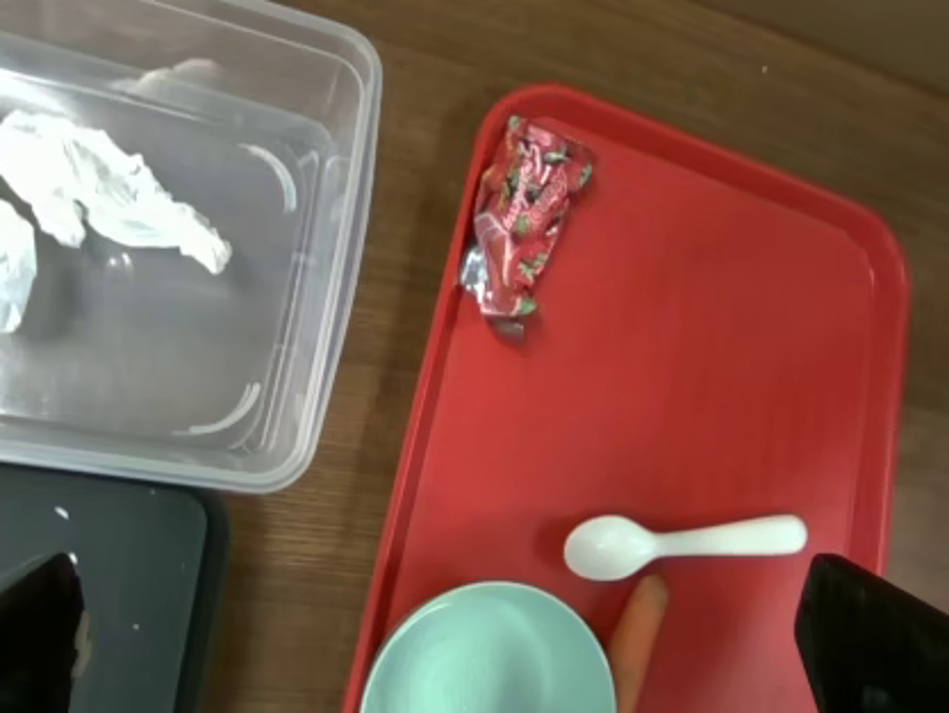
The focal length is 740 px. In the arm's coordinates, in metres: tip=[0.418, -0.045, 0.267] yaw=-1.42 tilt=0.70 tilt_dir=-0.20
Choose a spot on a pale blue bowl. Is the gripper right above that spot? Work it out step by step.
Pale blue bowl: at (488, 673)
Going straight down, the gripper lands at: (285, 505)
Gap right in the picture ≈ 0.098 m
Gap up in the picture ≈ -0.079 m
Picture right, in the arm's axes = (cos(yaw), sin(yaw)) = (cos(-1.42), sin(-1.42)) = (0.150, -0.989)
Picture up, in the arm's axes = (-sin(yaw), cos(yaw)) = (0.989, 0.150)
Move = gap right × picture right + gap up × picture up = 0.098 × (0.150, -0.989) + (-0.079) × (0.989, 0.150) = (-0.063, -0.109) m
New position = tip + move = (0.418, -0.045) + (-0.063, -0.109) = (0.355, -0.154) m
Length of the move = √((-0.063)² + (-0.109)²) = 0.126 m
Lined up (within 0.02 m)? 0.126 ≥ 0.02, so no
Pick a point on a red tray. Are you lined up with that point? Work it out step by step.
Red tray: at (686, 408)
Going straight down, the gripper lands at: (285, 505)
Gap right in the picture ≈ 0.224 m
Gap up in the picture ≈ 0.053 m
Picture right, in the arm's axes = (cos(yaw), sin(yaw)) = (cos(-1.42), sin(-1.42)) = (0.150, -0.989)
Picture up, in the arm's axes = (-sin(yaw), cos(yaw)) = (0.989, 0.150)
Move = gap right × picture right + gap up × picture up = 0.224 × (0.150, -0.989) + 0.053 × (0.989, 0.150) = (0.086, -0.214) m
New position = tip + move = (0.418, -0.045) + (0.086, -0.214) = (0.504, -0.259) m
Length of the move = √(0.086² + (-0.214)²) = 0.231 m
Lined up (within 0.02 m)? 0.231 ≥ 0.02, so no
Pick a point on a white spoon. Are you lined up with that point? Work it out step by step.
White spoon: at (611, 550)
Going straight down, the gripper lands at: (285, 505)
Gap right in the picture ≈ 0.166 m
Gap up in the picture ≈ -0.023 m
Picture right, in the arm's axes = (cos(yaw), sin(yaw)) = (cos(-1.42), sin(-1.42)) = (0.150, -0.989)
Picture up, in the arm's axes = (-sin(yaw), cos(yaw)) = (0.989, 0.150)
Move = gap right × picture right + gap up × picture up = 0.166 × (0.150, -0.989) + (-0.023) × (0.989, 0.150) = (0.002, -0.168) m
New position = tip + move = (0.418, -0.045) + (0.002, -0.168) = (0.420, -0.213) m
Length of the move = √(0.002² + (-0.168)²) = 0.168 m
Lined up (within 0.02 m)? 0.168 ≥ 0.02, so no
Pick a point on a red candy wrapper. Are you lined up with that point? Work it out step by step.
Red candy wrapper: at (540, 171)
Going straight down, the gripper lands at: (285, 505)
Gap right in the picture ≈ 0.127 m
Gap up in the picture ≈ 0.177 m
Picture right, in the arm's axes = (cos(yaw), sin(yaw)) = (cos(-1.42), sin(-1.42)) = (0.150, -0.989)
Picture up, in the arm's axes = (-sin(yaw), cos(yaw)) = (0.989, 0.150)
Move = gap right × picture right + gap up × picture up = 0.127 × (0.150, -0.989) + 0.177 × (0.989, 0.150) = (0.194, -0.099) m
New position = tip + move = (0.418, -0.045) + (0.194, -0.099) = (0.612, -0.144) m
Length of the move = √(0.194² + (-0.099)²) = 0.218 m
Lined up (within 0.02 m)? 0.218 ≥ 0.02, so no
